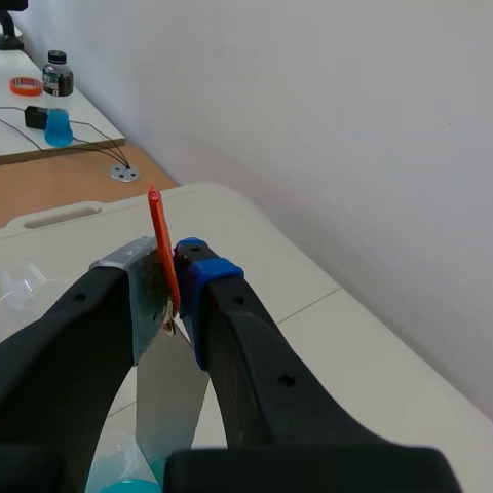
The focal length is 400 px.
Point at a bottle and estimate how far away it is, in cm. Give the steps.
Pixel: (57, 74)
Edge pixels: (58, 50), (58, 146)
Size in the image = 146 - 50 = 96 px
Real size: about 22.7 cm
Depth = focal length * real size / size in the image = 400 * 22.7 / 96 = 94.6 cm
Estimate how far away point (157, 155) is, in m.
1.056
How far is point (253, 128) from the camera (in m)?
0.782
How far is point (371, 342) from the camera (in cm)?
48.8
